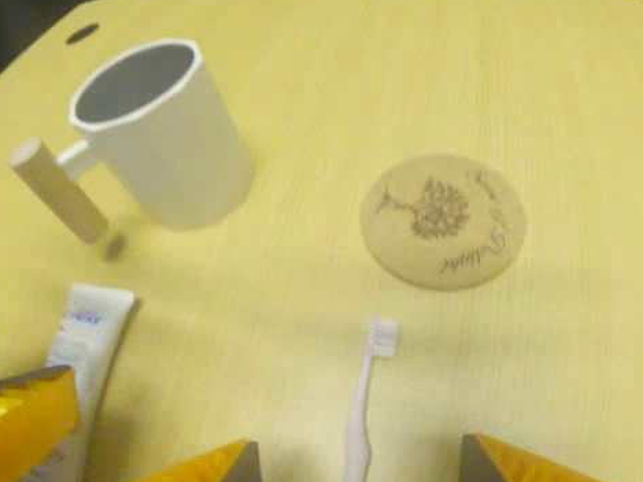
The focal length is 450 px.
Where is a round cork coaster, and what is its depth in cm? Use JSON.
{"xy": [442, 212], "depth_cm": 27.0}
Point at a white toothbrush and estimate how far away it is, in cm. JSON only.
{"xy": [387, 333], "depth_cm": 23.0}
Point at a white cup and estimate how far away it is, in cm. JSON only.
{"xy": [148, 117], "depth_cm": 18.8}
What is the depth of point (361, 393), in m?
0.213
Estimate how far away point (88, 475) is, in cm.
20.6
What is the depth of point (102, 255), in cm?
29.3
